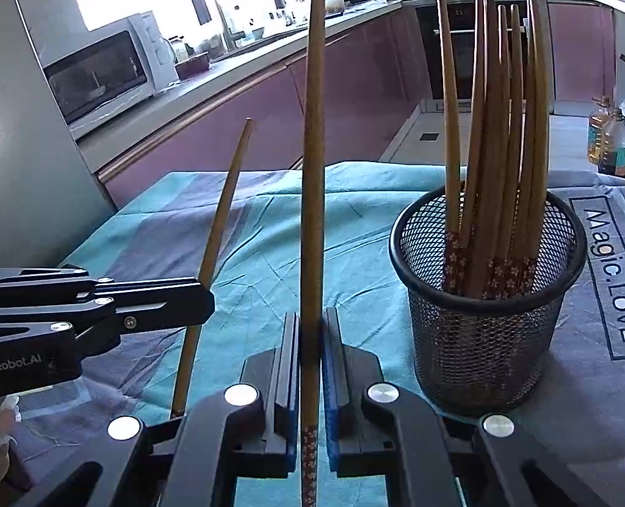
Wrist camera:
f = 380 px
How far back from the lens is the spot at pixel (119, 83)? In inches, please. 31.3
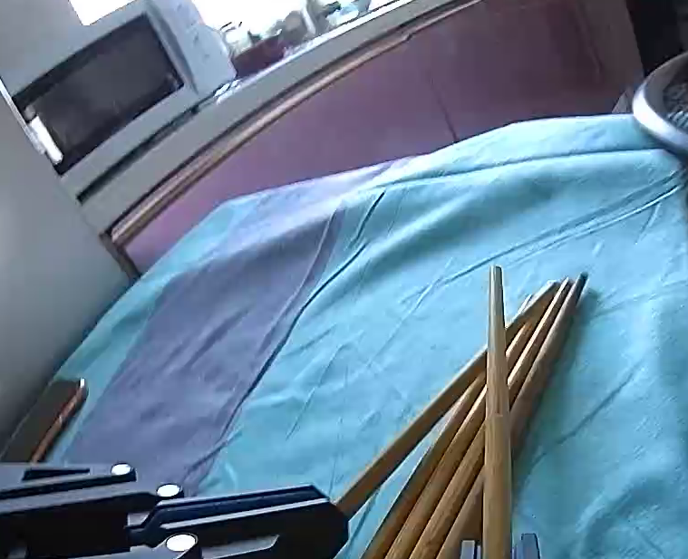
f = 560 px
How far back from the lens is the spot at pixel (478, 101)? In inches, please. 48.7
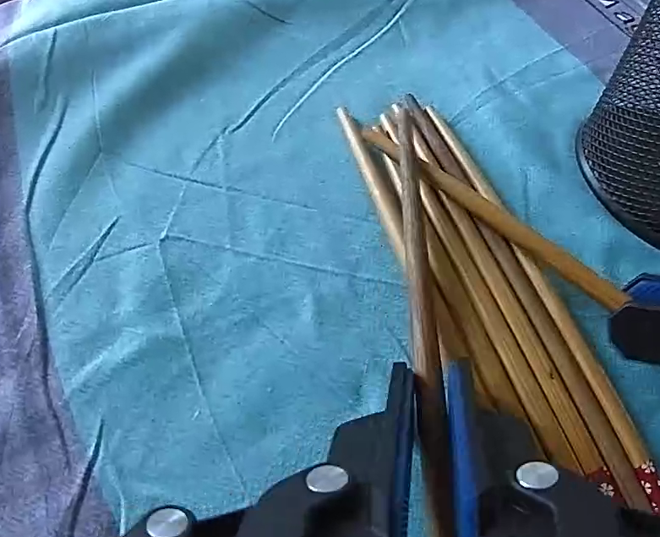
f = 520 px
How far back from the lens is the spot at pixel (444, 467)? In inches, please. 4.5
